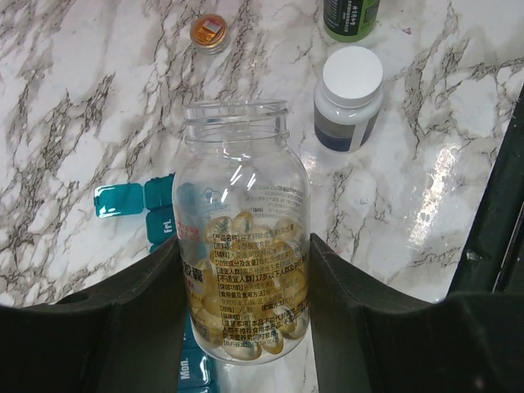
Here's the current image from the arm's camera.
- What's the minimum gripper opening that fits around the pills?
- about 1.7 inches
- I'm wondering how far the pills at column 246, row 315 is from the containers at column 130, row 198.
- about 8.2 inches
- Of the pills and the containers, which one is farther from the camera?
- the containers
